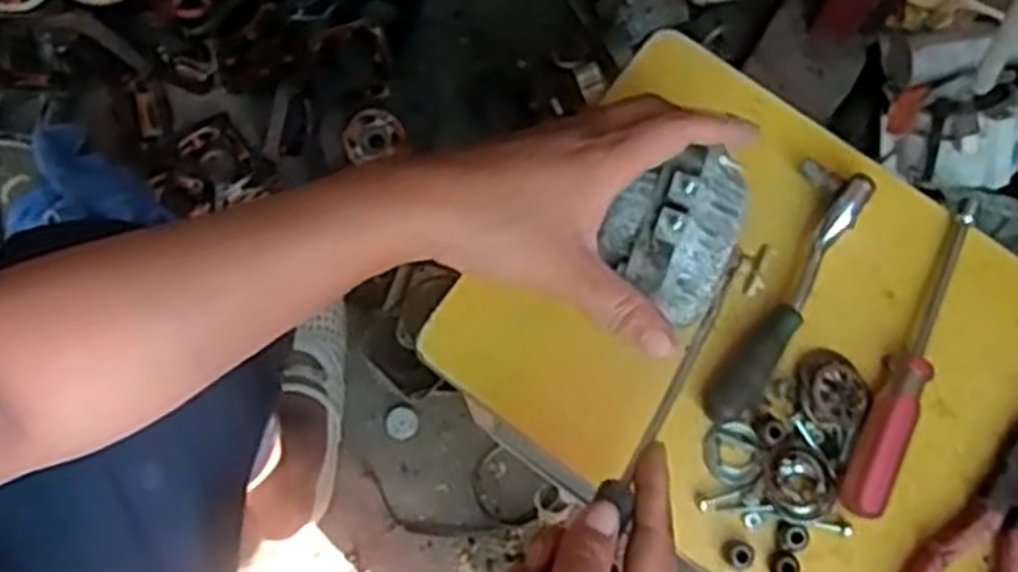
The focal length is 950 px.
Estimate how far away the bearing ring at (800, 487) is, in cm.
47.9
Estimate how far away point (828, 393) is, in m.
0.488
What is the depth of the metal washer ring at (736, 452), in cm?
48.9
